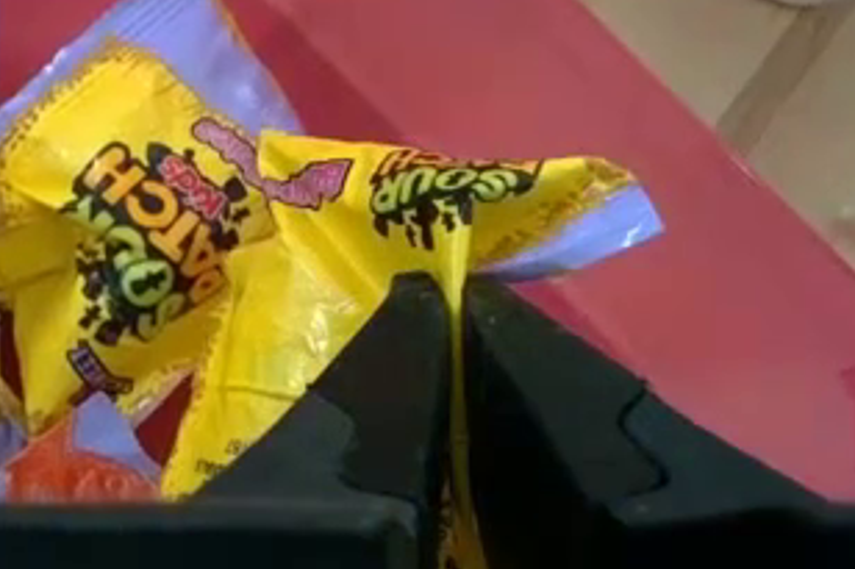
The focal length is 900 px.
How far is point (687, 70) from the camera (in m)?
0.236
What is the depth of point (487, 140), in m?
0.214
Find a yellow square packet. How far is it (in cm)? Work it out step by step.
Location: (112, 206)
Endpoints: (12, 316), (269, 79)
Size in pixels = sqrt((269 - 12)^2 + (316 - 79)^2) = 350 px
True size ≈ 6.5 cm
Depth = focal length * true size / size in pixels = 900 * 6.5 / 350 = 16.7 cm
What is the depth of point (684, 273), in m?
0.217
